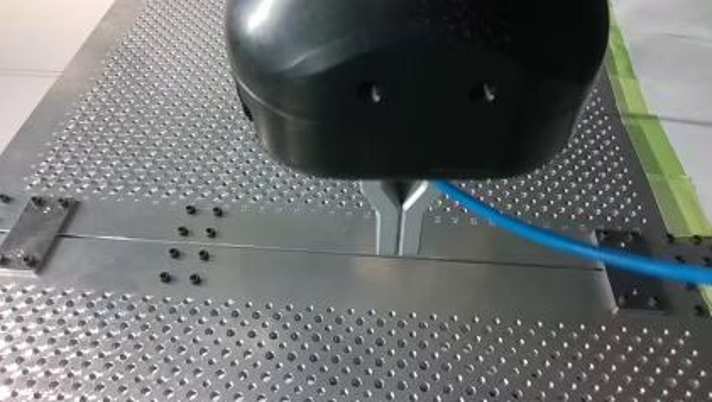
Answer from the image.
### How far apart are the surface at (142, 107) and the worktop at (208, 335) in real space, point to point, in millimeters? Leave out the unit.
368

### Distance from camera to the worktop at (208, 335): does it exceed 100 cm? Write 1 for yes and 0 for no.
0

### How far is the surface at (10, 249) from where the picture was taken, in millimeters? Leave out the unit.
532

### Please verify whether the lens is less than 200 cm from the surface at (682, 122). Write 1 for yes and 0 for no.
1

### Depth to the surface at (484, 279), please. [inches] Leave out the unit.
20.5

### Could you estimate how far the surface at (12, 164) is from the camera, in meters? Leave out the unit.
0.623

